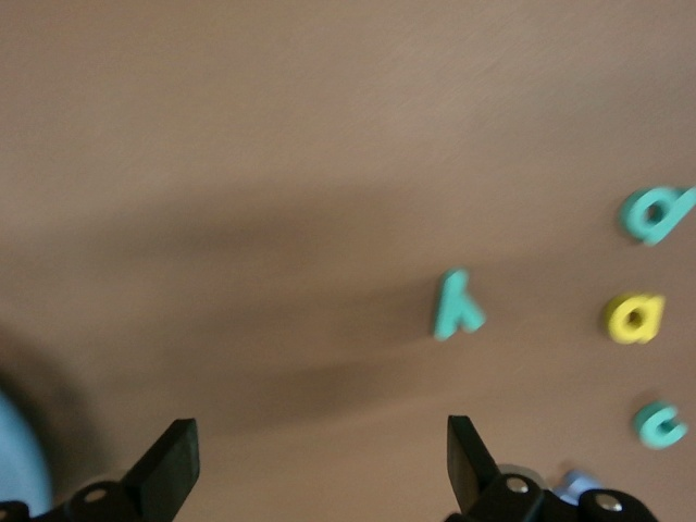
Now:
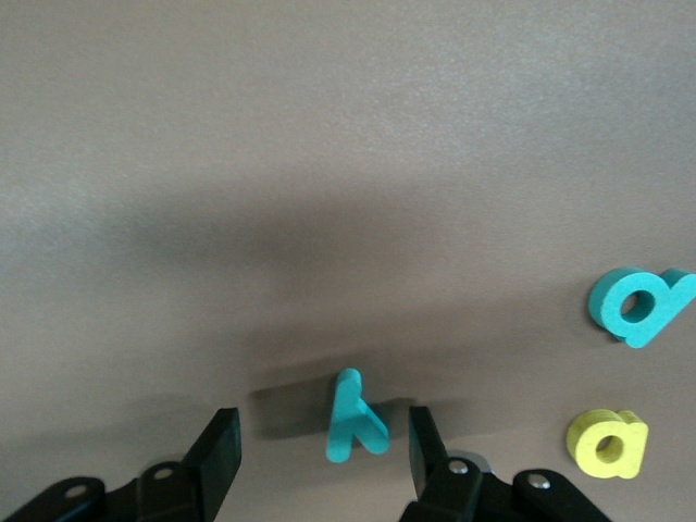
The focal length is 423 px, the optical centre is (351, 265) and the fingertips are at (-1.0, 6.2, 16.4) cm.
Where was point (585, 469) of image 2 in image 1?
[615, 338]
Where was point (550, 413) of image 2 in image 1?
[591, 298]
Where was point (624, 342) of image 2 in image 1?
[645, 241]
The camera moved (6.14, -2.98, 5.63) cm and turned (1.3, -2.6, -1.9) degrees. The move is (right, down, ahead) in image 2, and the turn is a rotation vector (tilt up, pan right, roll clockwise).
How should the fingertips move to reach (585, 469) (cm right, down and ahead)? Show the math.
Match in image 1: (615, 338)
Lens distortion: small
With the camera's turn undone = (615, 338) rotated by (-1.3, 2.6, 1.9) degrees = (641, 360)
Parallax in y = 360 - 469 = -109 px
Pixels from centre = 360 - 265 = 95 px
Depth = (focal length * move down - pixels from centre * move ahead) / parallax = (423 * (-2.98) - 95 * 5.63) / (-109) = (-1260.54 - 534.85) / (-109) = -1795.39 / (-109) = 16.5 cm
Right of the camera: about 9.3 cm
Down from the camera: about 8.0 cm
Offset = (right, down, depth) - fingertips = (9.3, 8.0, 16.5) - (-1.0, 6.2, 16.4) = (10.3, 1.8, 0.1) cm
If I closed now, would that point be between the fingertips? no
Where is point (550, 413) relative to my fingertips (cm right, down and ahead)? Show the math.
Match in image 1: (591, 298)
Lens distortion: small
With the camera's turn undone = (591, 298) rotated by (-1.3, 2.6, 1.9) degrees = (616, 317)
Parallax in y = 317 - 413 = -96 px
Pixels from centre = 317 - 265 = 52 px
Depth = (focal length * move down - pixels from centre * move ahead) / parallax = (423 * (-2.98) - 52 * 5.63) / (-96) = (-1260.54 - 292.76) / (-96) = -1553.3 / (-96) = 16.2 cm
Right of the camera = (x - centre x) * depth / focal length = (550 - 351) * 16.2 / 423 = 7.6 cm
Down from the camera = (y - centre y) * depth / focal length = (413 - 265) * 16.2 / 423 = 5.7 cm
Offset = (right, down, depth) - fingertips = (7.6, 5.7, 16.2) - (-1.0, 6.2, 16.4) = (8.6, -0.5, -0.2) cm
If I closed now, would that point be between the fingertips? no
